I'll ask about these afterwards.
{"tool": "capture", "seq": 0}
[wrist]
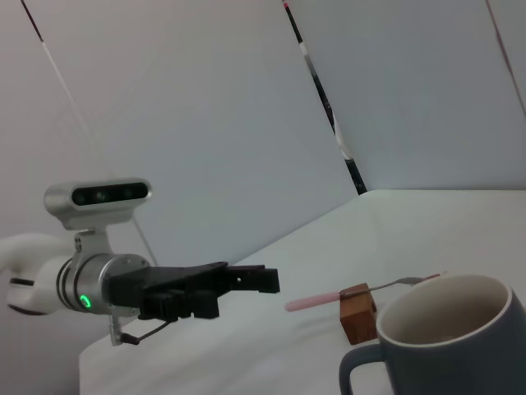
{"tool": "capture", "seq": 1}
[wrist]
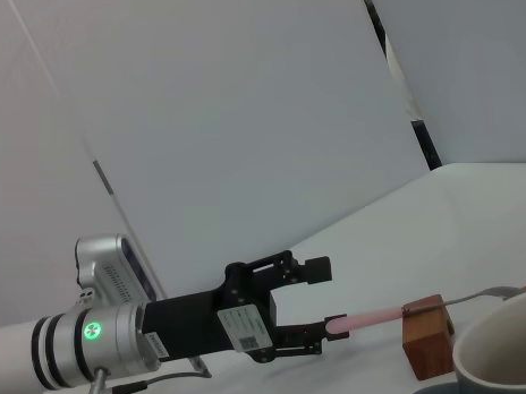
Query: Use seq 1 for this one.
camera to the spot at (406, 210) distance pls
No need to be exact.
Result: Looks like 33 in.
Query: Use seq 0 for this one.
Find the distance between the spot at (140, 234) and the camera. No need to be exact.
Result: Depth: 34 in.
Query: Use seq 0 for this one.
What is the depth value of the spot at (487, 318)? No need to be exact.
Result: About 12 in.
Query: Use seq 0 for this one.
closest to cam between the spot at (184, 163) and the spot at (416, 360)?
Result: The spot at (416, 360) is closer to the camera.
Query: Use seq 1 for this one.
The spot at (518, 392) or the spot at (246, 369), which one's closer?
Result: Closer: the spot at (518, 392)
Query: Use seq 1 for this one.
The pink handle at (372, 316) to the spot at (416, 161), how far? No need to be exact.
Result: Looks like 19 in.
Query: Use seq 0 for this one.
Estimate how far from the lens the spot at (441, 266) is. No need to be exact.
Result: Roughly 22 in from the viewpoint.
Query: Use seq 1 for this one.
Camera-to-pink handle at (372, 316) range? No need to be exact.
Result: About 21 in.
